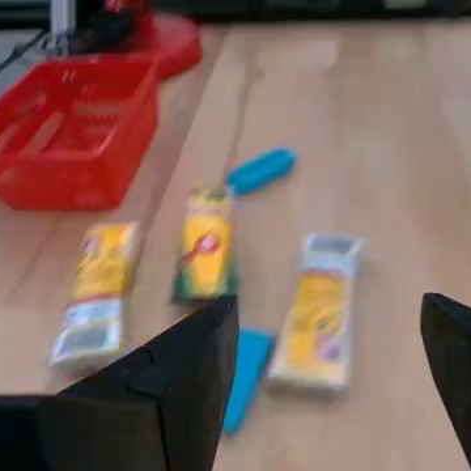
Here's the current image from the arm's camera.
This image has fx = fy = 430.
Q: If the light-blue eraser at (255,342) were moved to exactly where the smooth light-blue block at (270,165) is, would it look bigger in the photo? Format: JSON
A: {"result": "no"}
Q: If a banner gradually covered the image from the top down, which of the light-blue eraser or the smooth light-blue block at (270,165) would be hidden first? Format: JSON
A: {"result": "the smooth light-blue block"}
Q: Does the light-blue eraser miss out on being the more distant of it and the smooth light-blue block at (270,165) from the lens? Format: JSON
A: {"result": "yes"}
